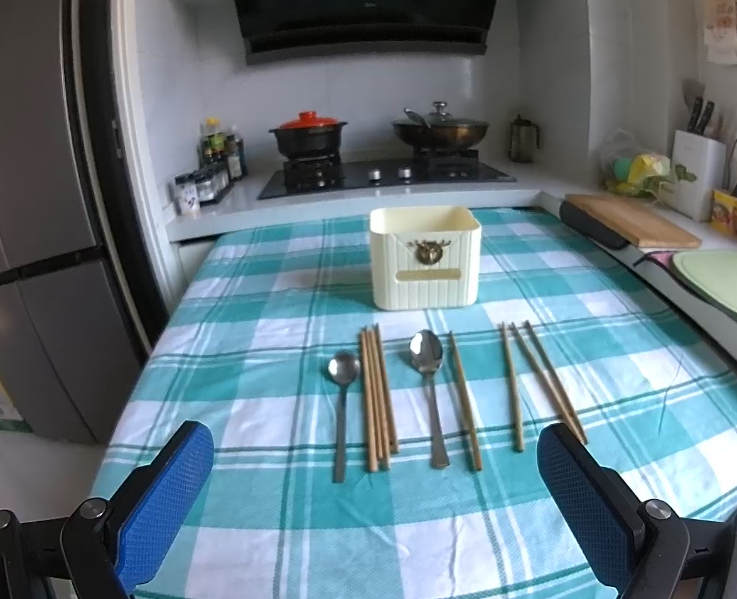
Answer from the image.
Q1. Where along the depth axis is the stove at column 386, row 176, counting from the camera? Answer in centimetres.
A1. Approximately 114.7 centimeters

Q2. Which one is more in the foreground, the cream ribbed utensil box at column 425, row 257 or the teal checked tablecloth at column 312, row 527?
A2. The teal checked tablecloth

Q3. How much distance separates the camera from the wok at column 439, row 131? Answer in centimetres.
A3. Approximately 105.8 centimeters

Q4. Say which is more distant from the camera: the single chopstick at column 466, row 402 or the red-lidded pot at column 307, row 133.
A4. The red-lidded pot

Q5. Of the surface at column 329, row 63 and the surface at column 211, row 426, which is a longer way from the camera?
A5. The surface at column 329, row 63

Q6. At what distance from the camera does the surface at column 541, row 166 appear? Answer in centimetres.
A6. Approximately 130.1 centimeters

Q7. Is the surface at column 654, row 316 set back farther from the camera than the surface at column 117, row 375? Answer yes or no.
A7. No

